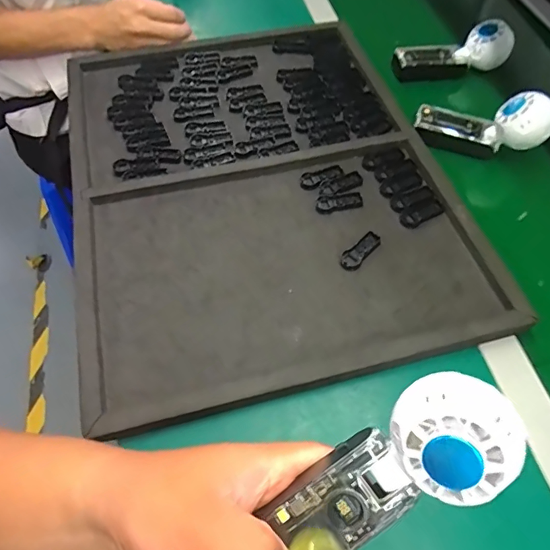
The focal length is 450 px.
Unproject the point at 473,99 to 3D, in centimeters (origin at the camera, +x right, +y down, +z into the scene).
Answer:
(31.8, -28.0, 72.2)

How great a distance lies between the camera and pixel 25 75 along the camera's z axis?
0.71m

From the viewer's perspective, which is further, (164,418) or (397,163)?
(397,163)

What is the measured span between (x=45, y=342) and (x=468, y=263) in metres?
1.15

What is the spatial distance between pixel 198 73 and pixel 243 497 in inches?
23.13

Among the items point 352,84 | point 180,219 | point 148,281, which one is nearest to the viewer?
point 148,281

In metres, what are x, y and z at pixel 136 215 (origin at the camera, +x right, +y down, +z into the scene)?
(-0.157, -0.068, 0.509)

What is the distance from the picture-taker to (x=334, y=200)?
1.729 feet

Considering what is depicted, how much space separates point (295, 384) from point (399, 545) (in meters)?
0.15

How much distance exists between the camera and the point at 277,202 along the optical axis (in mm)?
533

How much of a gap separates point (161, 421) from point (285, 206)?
0.28 m

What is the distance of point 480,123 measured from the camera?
1.918 feet

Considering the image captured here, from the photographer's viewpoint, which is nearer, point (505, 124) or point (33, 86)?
point (505, 124)

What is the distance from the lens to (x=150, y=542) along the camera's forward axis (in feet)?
0.75

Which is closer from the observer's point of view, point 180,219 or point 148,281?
point 148,281

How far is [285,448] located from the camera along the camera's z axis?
0.897 feet

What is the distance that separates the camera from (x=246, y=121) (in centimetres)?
59.9

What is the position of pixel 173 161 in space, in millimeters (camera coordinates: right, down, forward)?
(-126, -140, 557)

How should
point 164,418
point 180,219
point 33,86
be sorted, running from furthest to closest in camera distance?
point 33,86
point 180,219
point 164,418

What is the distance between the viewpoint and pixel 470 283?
0.47m

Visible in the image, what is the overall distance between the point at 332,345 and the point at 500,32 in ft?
1.80

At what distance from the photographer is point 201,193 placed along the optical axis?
536 mm

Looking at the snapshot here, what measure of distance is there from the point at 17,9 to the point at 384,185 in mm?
608
